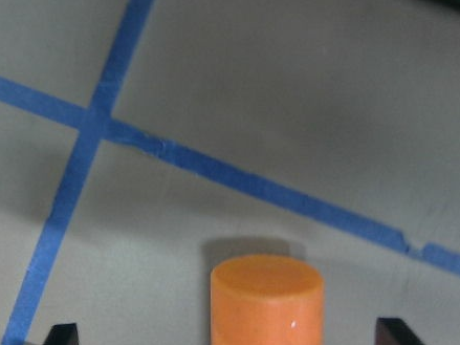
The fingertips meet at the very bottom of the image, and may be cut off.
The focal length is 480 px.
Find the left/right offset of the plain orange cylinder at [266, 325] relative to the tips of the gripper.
right by 2.0 centimeters
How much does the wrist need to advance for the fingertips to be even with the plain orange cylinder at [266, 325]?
approx. 3.3 centimeters
